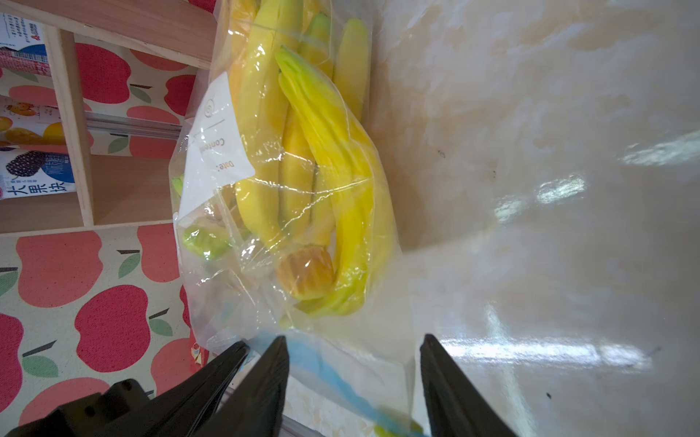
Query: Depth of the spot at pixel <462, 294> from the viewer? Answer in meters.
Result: The spot at pixel <462, 294> sits about 0.163 meters away.
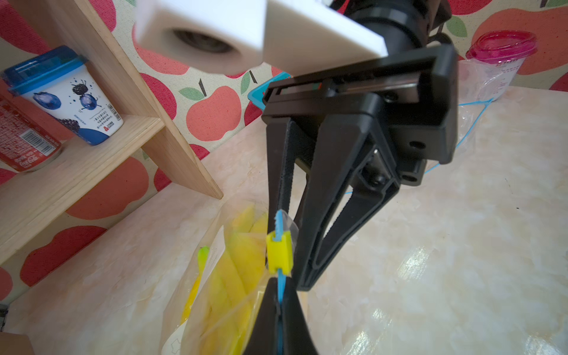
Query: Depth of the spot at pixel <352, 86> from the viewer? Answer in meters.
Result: The spot at pixel <352, 86> sits about 0.092 meters away.
